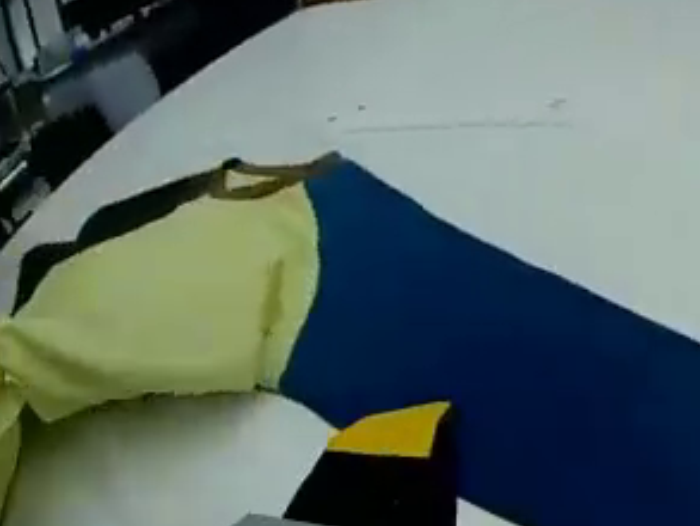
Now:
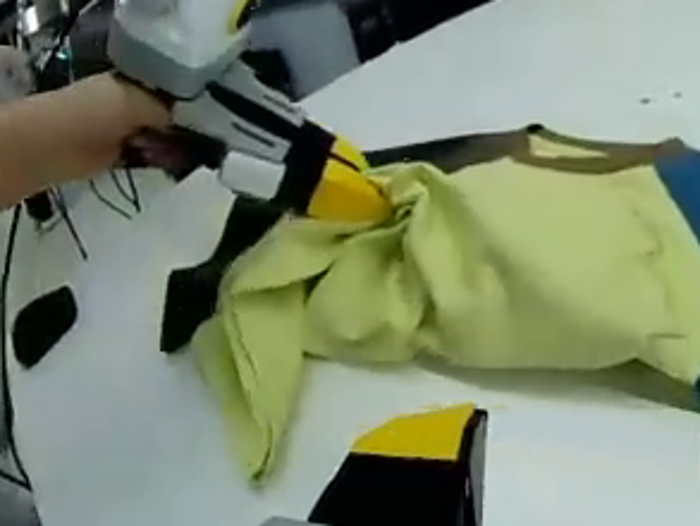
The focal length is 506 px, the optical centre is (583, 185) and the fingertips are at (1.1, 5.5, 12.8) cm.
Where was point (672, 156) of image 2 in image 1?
[324, 171]
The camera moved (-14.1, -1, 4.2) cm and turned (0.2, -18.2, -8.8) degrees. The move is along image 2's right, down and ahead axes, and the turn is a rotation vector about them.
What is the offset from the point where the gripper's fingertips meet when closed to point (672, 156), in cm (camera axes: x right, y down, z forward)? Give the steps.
Same point in image 1: (324, 171)
Lens distortion: too large to triangulate
Depth by eye ≈ 36.6 cm
Right of the camera = (x - centre x) * depth / focal length = (672 - 583) * 36.6 / 506 = 6.4 cm
Down from the camera = (y - centre y) * depth / focal length = (156 - 185) * 36.6 / 506 = -2.1 cm
From the fingertips = (right, down, depth) - fingertips = (6.4, -2.1, 36.6) - (1.1, 5.5, 12.8) = (5.3, -7.6, 23.8) cm
Between the fingers? no
